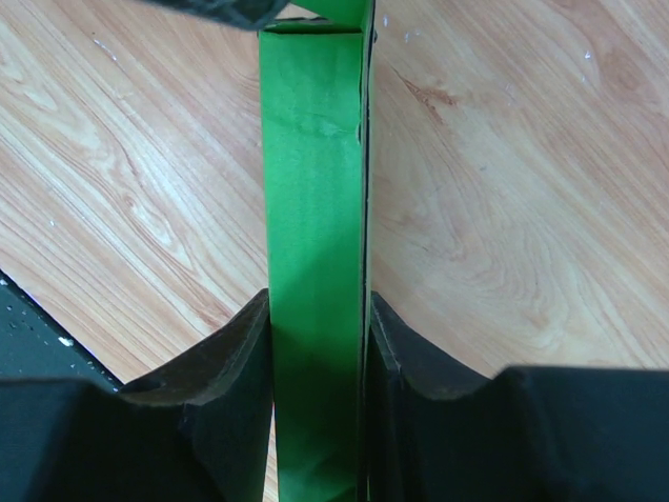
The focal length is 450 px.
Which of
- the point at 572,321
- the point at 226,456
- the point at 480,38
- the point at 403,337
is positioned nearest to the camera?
the point at 226,456

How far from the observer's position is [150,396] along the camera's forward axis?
6.5 centimetres

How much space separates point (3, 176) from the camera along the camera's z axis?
20.8 centimetres

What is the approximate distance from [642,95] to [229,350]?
7.59 inches

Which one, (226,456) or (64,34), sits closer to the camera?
(226,456)

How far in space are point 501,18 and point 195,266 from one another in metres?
0.170

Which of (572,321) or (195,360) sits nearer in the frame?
(195,360)

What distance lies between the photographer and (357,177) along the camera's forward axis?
0.103 metres

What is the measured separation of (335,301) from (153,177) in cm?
13.5

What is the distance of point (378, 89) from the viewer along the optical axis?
0.191 m

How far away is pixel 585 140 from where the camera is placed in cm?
19.1

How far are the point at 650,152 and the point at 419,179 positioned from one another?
9.5cm

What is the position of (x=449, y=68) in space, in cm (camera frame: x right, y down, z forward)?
(4.7, -7.5, 18.8)

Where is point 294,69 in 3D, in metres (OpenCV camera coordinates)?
(-0.009, -0.039, 0.097)

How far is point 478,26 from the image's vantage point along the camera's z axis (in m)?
0.184

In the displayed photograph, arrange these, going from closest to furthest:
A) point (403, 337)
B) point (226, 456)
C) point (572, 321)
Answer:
point (226, 456), point (403, 337), point (572, 321)

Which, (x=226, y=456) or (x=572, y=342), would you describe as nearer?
(x=226, y=456)

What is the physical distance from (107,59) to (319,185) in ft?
0.491

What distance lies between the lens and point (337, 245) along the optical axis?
10.6cm

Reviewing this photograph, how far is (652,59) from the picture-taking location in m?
0.183

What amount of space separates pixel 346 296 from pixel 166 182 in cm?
13.1

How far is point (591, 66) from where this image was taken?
0.606 feet

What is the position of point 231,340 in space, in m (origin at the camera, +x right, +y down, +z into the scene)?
(-0.023, 0.020, 0.099)
